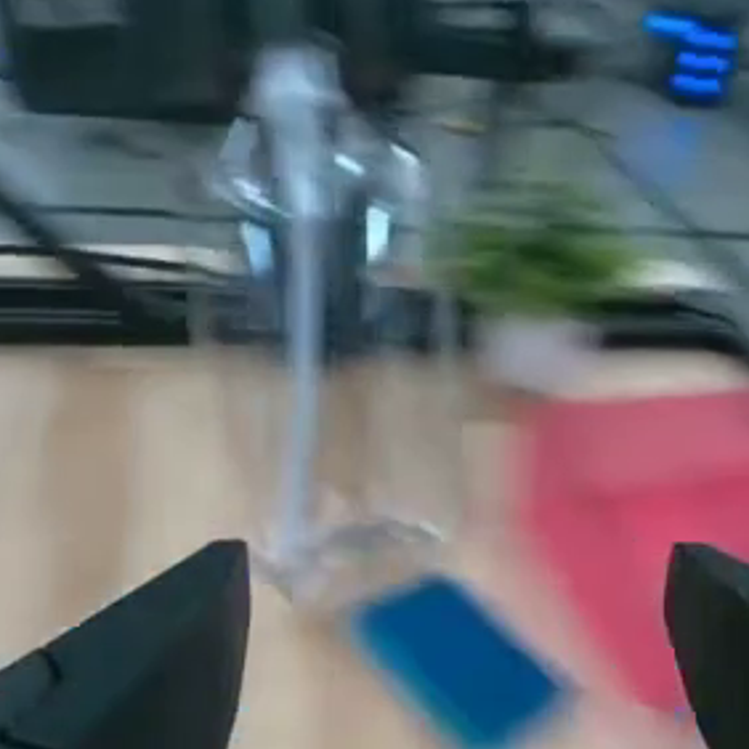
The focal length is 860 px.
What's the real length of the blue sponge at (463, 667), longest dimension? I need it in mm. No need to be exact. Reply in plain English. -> The longest visible dimension of the blue sponge at (463, 667) is 104 millimeters.
